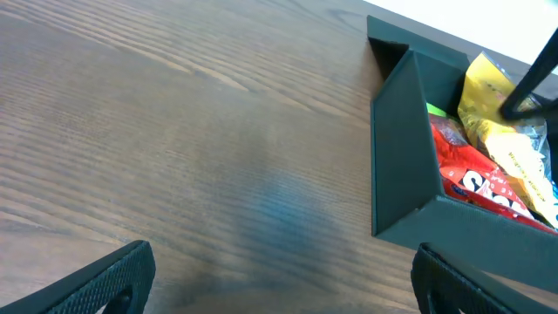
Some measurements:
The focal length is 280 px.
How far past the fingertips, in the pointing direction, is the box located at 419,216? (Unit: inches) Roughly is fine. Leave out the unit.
4
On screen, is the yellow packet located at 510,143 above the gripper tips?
yes
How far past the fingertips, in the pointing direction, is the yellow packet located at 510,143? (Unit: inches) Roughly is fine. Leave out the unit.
7
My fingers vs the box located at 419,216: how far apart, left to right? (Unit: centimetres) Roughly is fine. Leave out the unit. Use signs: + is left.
-10
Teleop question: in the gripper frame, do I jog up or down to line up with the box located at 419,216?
down
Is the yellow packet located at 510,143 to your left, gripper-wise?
no
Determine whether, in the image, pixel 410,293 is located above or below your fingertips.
below
